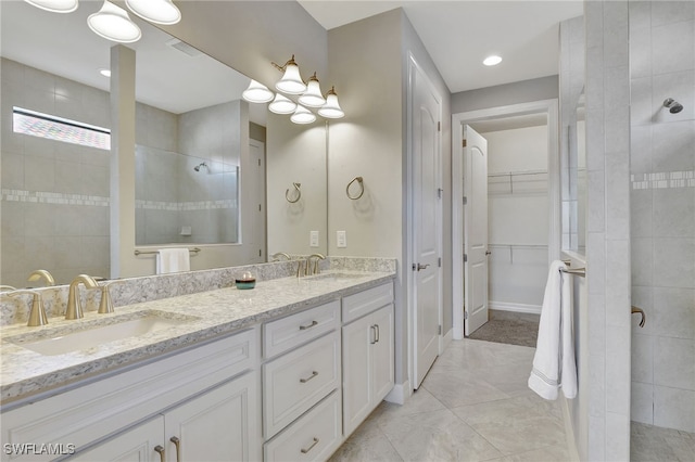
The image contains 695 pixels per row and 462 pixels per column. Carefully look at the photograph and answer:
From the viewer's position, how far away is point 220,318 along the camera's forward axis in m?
1.15

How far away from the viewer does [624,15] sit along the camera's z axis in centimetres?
121

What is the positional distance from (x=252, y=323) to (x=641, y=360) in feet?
7.72

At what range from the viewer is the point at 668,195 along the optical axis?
2059mm

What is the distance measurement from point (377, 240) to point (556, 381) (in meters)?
1.28

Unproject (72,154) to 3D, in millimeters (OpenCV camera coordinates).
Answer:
(-935, -260, 1204)

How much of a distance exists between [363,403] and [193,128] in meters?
1.66

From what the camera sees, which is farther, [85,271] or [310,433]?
[310,433]

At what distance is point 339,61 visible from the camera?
2.61 metres

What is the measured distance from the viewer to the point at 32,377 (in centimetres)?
68

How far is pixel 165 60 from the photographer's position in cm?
156

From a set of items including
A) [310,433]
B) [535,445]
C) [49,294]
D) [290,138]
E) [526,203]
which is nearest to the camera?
[49,294]

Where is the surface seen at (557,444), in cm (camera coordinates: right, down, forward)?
(114, 116, 192)

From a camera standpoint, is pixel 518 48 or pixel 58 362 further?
pixel 518 48

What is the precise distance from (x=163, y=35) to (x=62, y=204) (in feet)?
2.76

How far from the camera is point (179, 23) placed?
5.21 feet

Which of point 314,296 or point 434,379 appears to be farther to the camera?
point 434,379

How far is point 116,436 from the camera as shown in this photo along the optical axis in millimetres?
830

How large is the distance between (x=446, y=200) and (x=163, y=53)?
2794 millimetres

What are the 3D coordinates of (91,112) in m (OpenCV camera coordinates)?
(-0.91, -0.43, 1.27)

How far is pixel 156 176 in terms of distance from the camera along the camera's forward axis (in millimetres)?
1523

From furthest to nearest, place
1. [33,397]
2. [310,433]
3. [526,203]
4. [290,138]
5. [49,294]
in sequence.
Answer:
[526,203] > [290,138] > [310,433] > [49,294] > [33,397]

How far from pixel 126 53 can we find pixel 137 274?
88 cm
